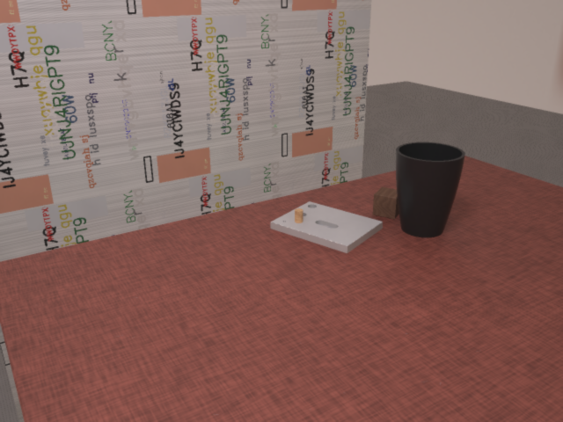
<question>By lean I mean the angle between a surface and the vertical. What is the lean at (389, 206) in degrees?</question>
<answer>about 0°</answer>
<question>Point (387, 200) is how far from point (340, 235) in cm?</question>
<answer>about 12.4 centimeters</answer>
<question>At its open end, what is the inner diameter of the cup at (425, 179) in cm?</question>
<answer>about 9.2 centimeters</answer>
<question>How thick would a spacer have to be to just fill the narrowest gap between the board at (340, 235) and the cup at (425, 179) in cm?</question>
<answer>about 2.7 centimeters</answer>
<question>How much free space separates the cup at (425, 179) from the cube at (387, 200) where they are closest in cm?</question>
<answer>about 1.1 centimeters</answer>
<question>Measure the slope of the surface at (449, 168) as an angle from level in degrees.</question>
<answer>about 87°</answer>
